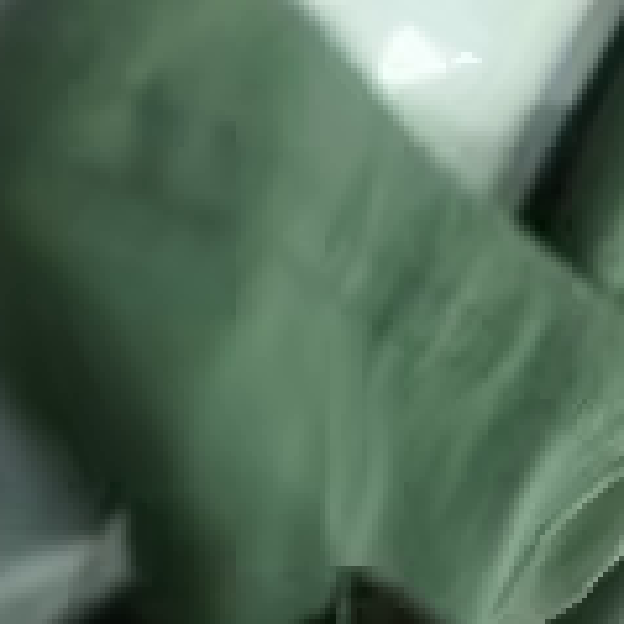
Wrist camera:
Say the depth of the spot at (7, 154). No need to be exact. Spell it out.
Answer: Twelve centimetres.
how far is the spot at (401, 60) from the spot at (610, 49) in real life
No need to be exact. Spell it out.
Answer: Seven centimetres.
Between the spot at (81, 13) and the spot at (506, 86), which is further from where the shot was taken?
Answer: The spot at (506, 86).
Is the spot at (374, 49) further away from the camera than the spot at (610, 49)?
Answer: Nope.
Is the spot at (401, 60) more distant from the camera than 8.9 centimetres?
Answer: Yep.
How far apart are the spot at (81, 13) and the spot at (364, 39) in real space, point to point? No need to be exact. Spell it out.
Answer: Five centimetres.
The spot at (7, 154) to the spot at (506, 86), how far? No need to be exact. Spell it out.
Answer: Ten centimetres.
